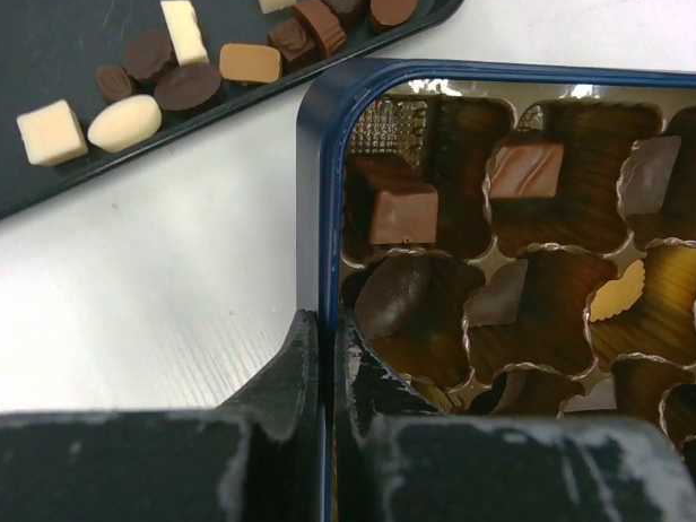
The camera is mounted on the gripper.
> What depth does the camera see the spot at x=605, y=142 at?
It's 15.5 cm away.
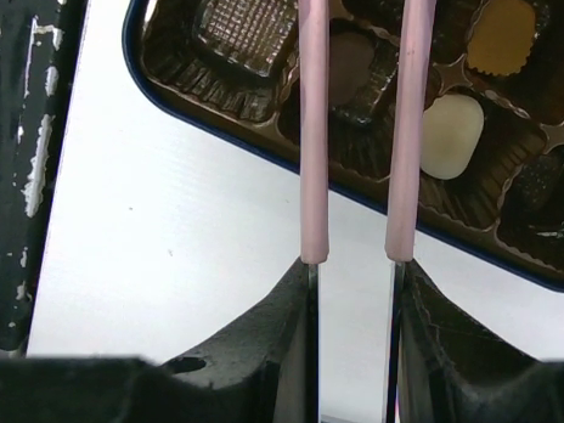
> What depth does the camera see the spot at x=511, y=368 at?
It's 6.6 cm away.
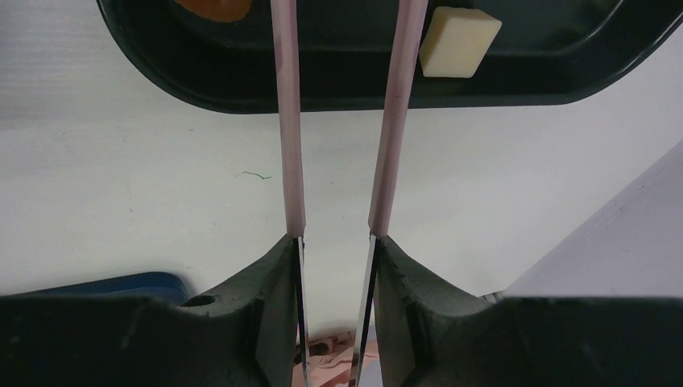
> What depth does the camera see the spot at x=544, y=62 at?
It's 18.7 cm away.
